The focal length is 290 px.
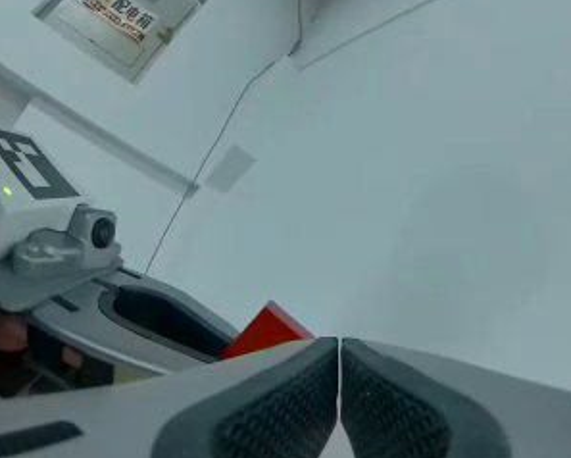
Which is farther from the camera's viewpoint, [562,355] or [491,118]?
[491,118]

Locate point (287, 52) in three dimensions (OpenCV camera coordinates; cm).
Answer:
(-1.5, -83.1, 123.7)

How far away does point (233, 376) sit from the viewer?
8.6 cm

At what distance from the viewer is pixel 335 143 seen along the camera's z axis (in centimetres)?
72.2

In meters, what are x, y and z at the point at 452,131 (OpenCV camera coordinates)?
(0.307, -0.178, 0.459)

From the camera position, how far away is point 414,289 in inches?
16.40

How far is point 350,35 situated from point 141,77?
2.566 feet

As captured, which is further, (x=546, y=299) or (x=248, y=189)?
(x=248, y=189)

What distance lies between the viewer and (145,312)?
174mm

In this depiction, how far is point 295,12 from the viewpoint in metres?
1.27

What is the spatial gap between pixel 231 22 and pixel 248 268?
1.06 meters

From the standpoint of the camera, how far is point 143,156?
0.96 metres

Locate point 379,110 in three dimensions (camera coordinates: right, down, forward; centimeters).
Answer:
(22.3, -28.6, 63.7)

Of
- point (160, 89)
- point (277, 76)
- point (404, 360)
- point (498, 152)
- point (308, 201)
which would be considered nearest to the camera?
point (404, 360)

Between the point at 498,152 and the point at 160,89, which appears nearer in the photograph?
the point at 498,152

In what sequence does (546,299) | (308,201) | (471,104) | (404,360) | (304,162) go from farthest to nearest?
(304,162) > (308,201) > (471,104) > (546,299) > (404,360)

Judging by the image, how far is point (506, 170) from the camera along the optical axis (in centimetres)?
35.7

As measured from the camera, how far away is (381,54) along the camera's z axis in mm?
731

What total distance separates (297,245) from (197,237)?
1.721 ft

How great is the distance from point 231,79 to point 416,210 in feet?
3.19

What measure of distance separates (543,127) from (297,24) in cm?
135.2

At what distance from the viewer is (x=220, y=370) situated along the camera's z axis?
8.9 cm

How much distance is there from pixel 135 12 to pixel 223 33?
0.37 meters
